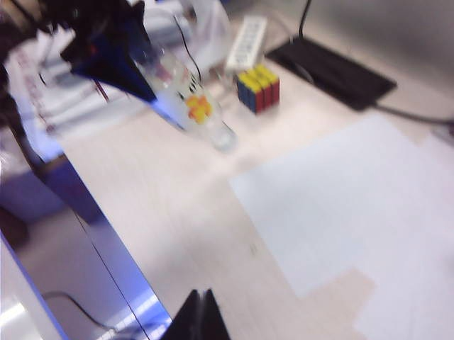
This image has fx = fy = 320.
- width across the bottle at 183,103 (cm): 6.0
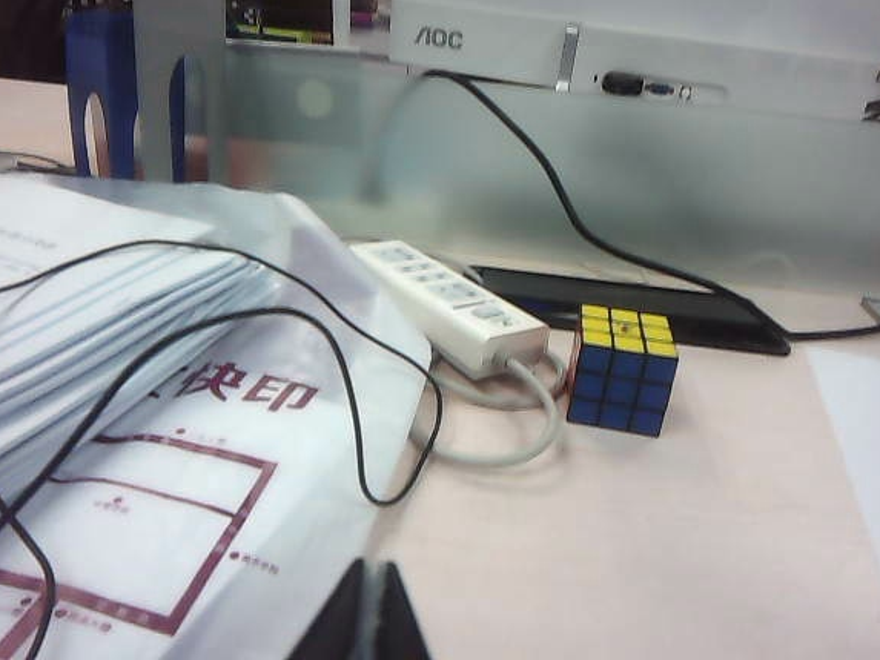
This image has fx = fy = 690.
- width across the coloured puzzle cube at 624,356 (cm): 6.0
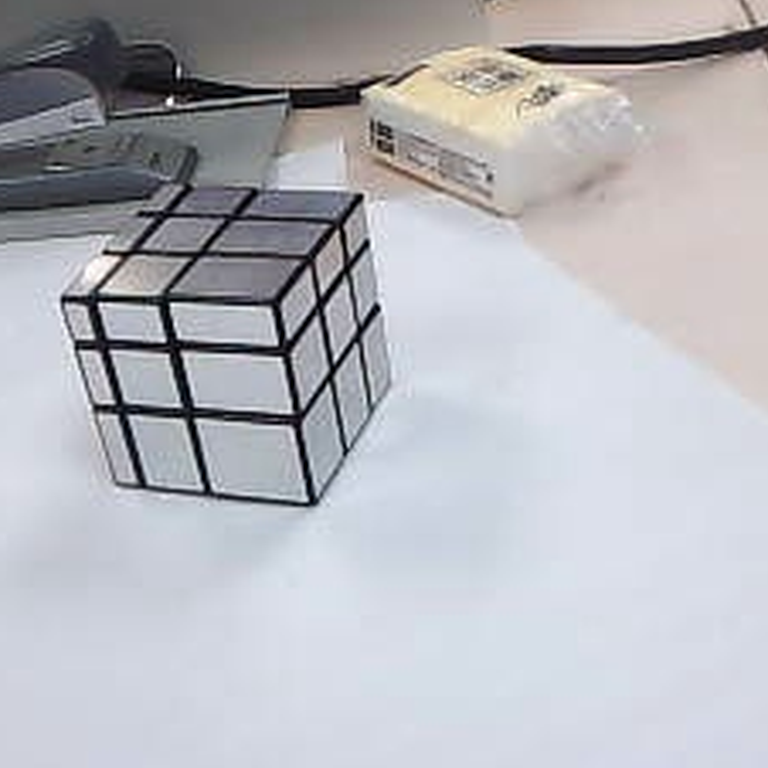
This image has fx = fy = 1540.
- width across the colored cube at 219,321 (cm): 8.3
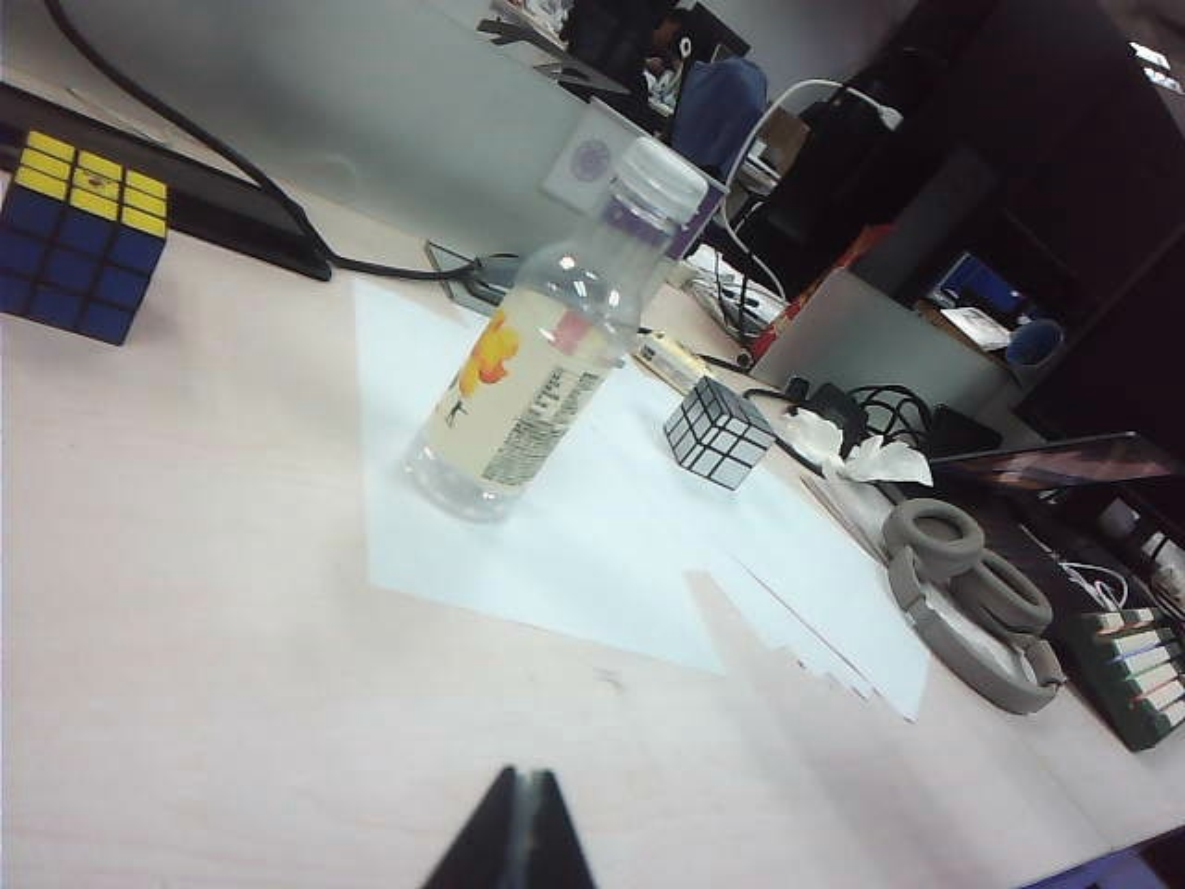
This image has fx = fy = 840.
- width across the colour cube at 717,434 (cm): 7.5
